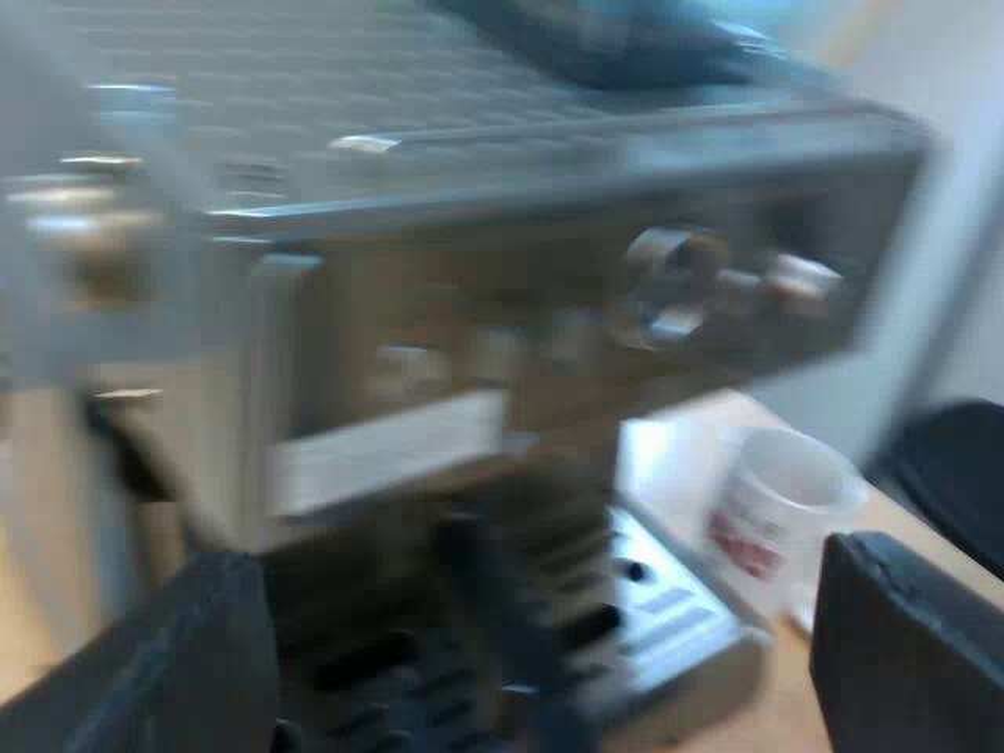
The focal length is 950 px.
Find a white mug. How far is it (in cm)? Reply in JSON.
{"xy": [758, 526], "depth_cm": 56.6}
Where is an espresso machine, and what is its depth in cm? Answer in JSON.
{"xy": [364, 273], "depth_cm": 22.6}
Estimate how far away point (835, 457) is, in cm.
60.5
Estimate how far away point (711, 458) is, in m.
0.74
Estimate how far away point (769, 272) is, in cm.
34.0
